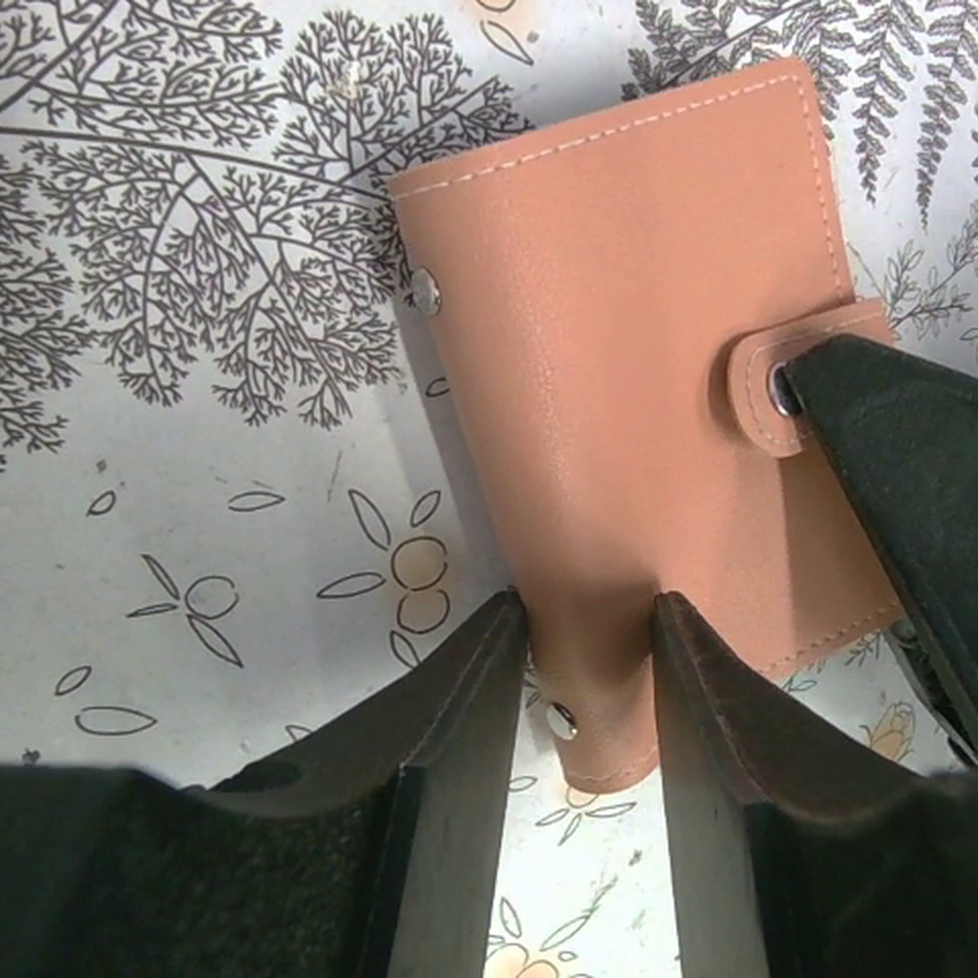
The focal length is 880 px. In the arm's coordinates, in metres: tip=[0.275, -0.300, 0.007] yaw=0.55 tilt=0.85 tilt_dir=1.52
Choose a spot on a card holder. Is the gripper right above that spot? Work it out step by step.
Card holder: at (622, 239)
Going straight down, the gripper lands at: (586, 608)
Offset right in the picture ≈ 0.000 m
Offset up in the picture ≈ 0.060 m
Picture right, in the arm's axes = (cos(yaw), sin(yaw)) = (cos(0.55), sin(0.55)) = (0.853, 0.523)
Picture up, in the arm's axes = (-sin(yaw), cos(yaw)) = (-0.523, 0.853)
Move = offset right × picture right + offset up × picture up = 0.000 × (0.853, 0.523) + 0.060 × (-0.523, 0.853) = (-0.031, 0.051) m
Goal = tip + move = (0.275, -0.300) + (-0.031, 0.051) = (0.244, -0.249) m
Length of the move = √((-0.031)² + 0.051²) = 0.060 m
Lined up (within 0.02 m)? 0.060 ≥ 0.02, so no
